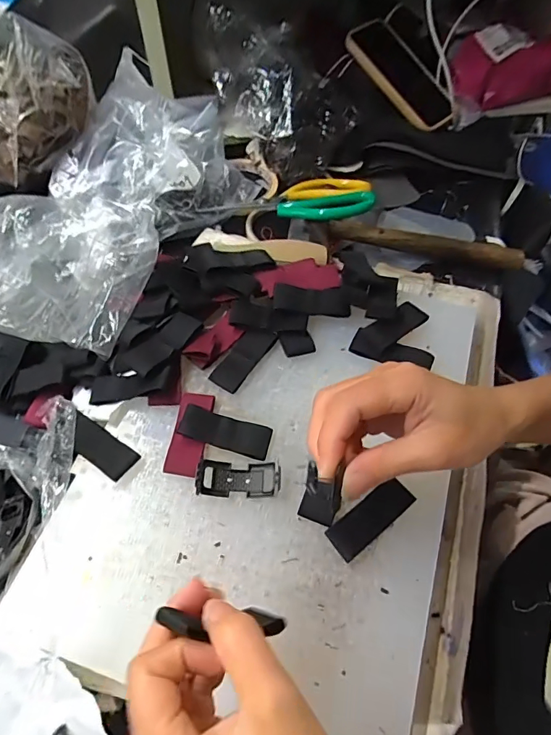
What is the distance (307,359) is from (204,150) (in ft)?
0.972

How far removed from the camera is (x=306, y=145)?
21.72 inches

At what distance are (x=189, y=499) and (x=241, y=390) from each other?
0.316ft

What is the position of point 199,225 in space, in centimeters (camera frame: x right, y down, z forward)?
(-8.4, -15.6, 50.9)

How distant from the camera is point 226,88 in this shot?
0.568 meters

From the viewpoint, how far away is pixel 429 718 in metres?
0.261

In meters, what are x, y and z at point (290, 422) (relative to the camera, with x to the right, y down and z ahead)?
(0.012, 0.044, 0.347)

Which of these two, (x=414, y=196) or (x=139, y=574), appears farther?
(x=414, y=196)

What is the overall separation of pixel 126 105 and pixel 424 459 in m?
0.478

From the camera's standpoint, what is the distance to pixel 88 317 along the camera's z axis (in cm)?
36.3

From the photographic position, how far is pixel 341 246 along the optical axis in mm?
499

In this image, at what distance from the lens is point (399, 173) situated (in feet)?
1.863

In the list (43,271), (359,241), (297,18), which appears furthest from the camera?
(297,18)

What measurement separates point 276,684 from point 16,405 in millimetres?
330

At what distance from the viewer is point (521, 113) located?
659 millimetres

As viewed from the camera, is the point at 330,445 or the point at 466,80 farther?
the point at 466,80

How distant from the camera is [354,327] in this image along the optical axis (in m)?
0.389

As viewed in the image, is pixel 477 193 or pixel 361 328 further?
pixel 477 193

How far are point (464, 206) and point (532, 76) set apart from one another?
0.240 m

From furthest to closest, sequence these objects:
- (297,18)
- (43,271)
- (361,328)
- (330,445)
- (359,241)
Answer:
(297,18) > (359,241) > (43,271) > (361,328) > (330,445)

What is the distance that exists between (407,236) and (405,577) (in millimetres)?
344

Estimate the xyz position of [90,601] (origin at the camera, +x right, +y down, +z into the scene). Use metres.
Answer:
(-0.118, 0.150, 0.279)

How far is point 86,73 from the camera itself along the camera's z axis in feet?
1.536
